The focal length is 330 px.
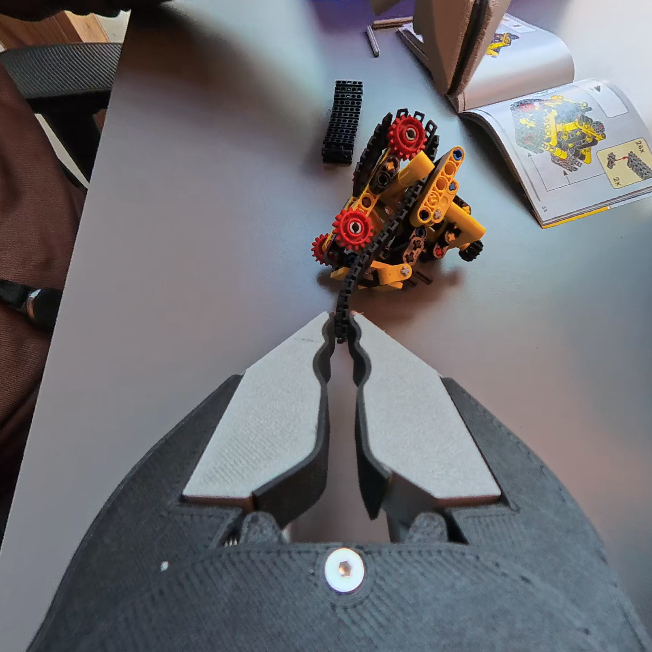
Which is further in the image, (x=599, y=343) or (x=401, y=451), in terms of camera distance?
(x=599, y=343)

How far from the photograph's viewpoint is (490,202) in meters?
0.22

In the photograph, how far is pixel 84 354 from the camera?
0.613 feet

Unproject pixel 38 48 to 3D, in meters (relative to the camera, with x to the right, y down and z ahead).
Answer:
(-0.315, -0.304, 0.400)

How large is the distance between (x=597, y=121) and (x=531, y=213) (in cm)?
8.5

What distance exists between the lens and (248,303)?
195mm

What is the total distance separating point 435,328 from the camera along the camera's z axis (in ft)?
0.59

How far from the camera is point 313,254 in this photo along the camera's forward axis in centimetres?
20.8

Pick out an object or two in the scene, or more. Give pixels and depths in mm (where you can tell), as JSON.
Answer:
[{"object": "grey table", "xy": [206, 251], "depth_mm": 214}, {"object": "black track chain", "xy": [375, 247]}]

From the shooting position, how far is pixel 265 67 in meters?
0.30

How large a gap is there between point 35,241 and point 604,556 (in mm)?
352

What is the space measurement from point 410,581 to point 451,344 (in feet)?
0.48

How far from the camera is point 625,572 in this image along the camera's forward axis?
125mm

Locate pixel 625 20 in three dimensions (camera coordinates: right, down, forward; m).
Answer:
(0.274, -0.276, 0.301)

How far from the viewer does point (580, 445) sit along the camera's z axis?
14.8 cm

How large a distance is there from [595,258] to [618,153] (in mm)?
86

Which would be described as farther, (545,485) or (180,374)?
(180,374)
